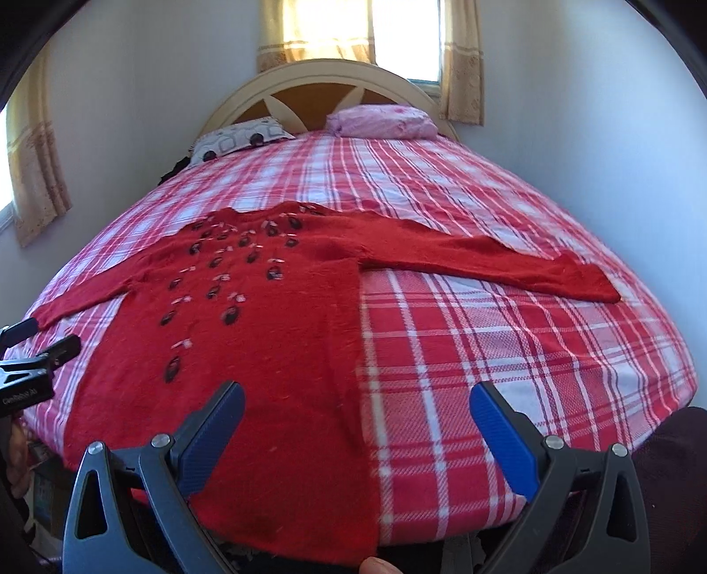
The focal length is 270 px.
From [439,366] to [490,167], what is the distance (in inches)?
36.88

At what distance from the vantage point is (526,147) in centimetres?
150.6

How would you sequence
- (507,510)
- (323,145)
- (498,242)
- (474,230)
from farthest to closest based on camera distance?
(323,145) > (474,230) > (498,242) > (507,510)

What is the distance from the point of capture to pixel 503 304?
274 millimetres

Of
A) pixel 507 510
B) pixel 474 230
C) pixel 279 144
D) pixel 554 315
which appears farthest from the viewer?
pixel 279 144

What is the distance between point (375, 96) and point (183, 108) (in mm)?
1419

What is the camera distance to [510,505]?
0.469 ft

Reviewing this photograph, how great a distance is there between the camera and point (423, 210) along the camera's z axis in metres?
0.495

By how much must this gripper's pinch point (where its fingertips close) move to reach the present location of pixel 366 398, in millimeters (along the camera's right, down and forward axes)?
(8, 39, 81)

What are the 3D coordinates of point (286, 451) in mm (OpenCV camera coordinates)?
(-51, 109, 176)

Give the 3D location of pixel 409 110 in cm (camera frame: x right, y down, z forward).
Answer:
(31.2, -113.5, 127.3)

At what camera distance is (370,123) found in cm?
116.0

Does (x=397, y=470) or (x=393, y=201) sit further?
(x=393, y=201)

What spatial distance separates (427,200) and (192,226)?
1.631 feet

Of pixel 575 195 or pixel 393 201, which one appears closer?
pixel 393 201

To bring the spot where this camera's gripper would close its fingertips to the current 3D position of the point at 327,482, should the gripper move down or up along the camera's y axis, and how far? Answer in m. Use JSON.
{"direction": "down", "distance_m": 0.089}

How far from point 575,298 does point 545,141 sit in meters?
1.810

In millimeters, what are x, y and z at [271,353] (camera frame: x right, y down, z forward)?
(-77, 45, 236)

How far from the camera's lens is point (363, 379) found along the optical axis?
0.222 metres

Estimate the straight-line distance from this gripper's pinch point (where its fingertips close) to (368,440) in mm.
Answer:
88

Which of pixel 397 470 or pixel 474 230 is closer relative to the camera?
pixel 397 470

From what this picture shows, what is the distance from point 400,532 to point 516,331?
21.6 centimetres

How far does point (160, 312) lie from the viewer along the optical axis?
29.2 centimetres

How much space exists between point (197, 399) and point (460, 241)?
1.268ft

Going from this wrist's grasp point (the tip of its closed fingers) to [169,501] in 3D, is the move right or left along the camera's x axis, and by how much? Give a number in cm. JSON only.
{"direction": "left", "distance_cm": 4.6}

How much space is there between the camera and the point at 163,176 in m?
1.403

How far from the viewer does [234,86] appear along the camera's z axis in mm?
1298
